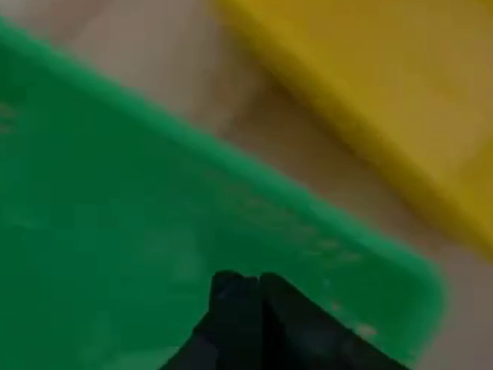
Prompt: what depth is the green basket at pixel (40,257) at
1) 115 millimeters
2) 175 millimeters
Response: 2)

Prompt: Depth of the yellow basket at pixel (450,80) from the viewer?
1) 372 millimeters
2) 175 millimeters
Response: 2)

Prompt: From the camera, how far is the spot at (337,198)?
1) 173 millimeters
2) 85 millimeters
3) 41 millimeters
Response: 1)

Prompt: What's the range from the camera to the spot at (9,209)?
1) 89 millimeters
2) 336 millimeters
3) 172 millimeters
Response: 3)

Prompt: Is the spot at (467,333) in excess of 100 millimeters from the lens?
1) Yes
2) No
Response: 1)

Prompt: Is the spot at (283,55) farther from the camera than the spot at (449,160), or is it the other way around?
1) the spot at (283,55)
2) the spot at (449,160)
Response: 2)

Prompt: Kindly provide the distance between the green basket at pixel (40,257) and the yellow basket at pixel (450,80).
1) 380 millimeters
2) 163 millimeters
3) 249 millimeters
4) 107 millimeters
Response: 2)

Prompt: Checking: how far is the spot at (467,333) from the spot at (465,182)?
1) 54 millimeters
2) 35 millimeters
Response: 1)

